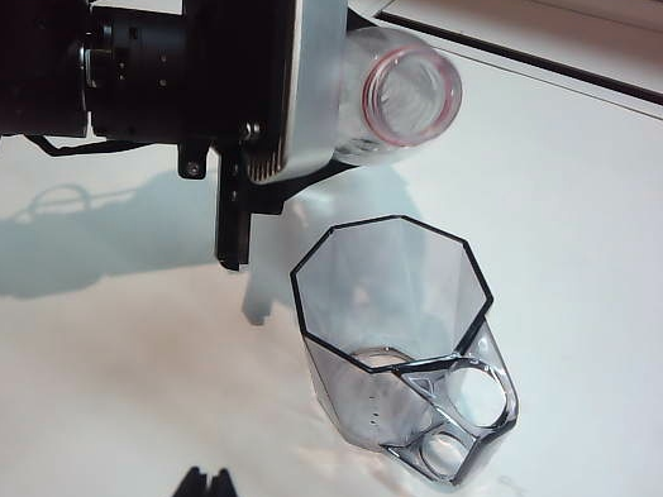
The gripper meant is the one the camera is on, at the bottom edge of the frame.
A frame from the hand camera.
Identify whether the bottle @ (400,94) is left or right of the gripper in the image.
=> Right
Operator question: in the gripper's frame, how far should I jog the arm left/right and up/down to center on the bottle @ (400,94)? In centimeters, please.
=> 5.3cm right, 2.9cm up
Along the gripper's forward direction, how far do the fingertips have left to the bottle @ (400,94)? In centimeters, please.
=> 14.0cm
